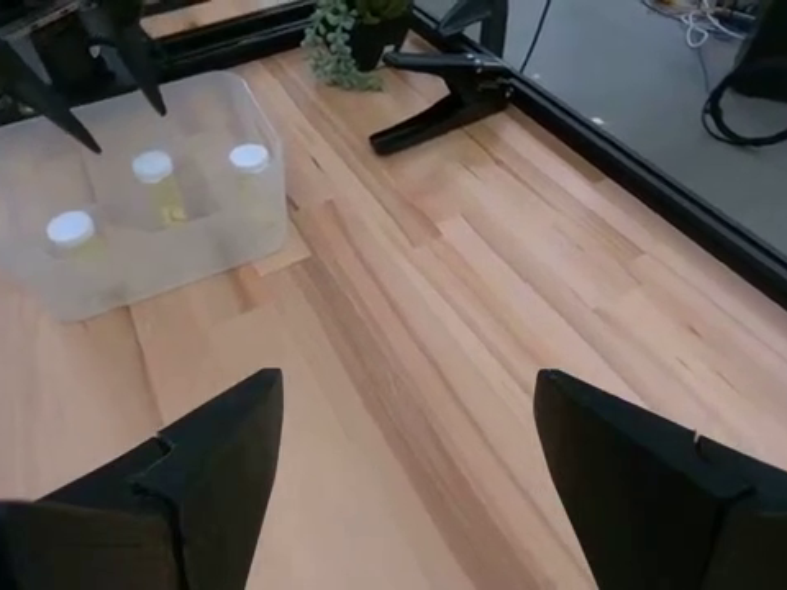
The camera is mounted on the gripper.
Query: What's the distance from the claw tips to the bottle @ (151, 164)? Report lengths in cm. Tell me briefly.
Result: That's about 33.2cm.
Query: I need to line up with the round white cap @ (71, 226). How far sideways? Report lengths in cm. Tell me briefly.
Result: Something like 19.9cm left.
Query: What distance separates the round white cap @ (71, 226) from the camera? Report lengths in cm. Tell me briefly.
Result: Roughly 33.8cm.
